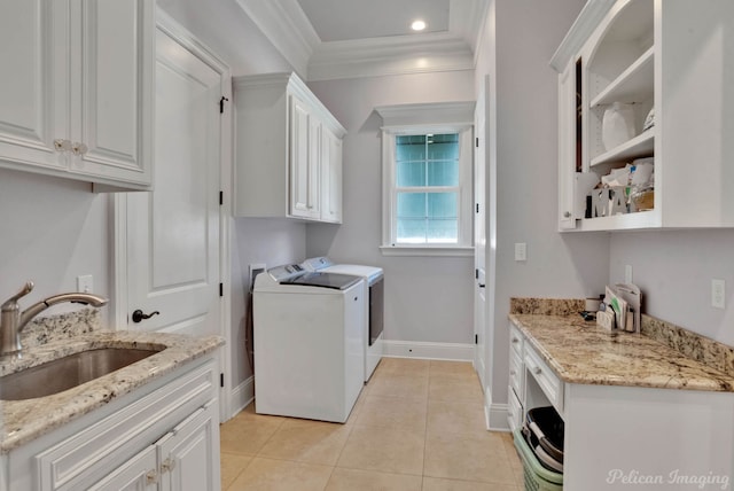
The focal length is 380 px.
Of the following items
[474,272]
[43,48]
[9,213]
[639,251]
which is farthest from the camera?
[474,272]

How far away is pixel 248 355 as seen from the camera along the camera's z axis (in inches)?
113

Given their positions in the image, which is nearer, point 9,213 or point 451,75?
point 9,213

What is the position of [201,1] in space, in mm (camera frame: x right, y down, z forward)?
(-999, -1470, 2266)

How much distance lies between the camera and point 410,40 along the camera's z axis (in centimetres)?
374

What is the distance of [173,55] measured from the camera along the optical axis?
6.71 ft

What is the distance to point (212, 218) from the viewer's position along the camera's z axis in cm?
242

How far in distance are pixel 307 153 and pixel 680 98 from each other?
7.53 feet

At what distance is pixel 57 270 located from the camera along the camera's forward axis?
1.47 m

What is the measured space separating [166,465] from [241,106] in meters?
2.24

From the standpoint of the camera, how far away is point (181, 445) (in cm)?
126

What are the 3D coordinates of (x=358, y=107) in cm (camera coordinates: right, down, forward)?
(-9, -147, 398)

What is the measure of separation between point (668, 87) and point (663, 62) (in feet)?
0.30

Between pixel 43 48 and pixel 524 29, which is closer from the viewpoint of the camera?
pixel 43 48

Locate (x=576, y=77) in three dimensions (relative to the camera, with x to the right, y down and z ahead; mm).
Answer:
(1143, -918, 2053)

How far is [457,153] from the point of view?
12.8 ft

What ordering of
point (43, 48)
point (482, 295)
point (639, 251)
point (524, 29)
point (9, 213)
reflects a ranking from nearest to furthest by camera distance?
point (43, 48), point (9, 213), point (639, 251), point (524, 29), point (482, 295)

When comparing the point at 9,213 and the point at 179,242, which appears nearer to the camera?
the point at 9,213

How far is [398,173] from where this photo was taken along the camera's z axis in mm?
4004

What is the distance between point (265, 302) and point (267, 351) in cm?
35

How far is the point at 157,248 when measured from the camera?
1.97 m

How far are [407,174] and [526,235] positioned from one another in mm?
1854

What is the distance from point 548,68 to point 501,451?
2.36m
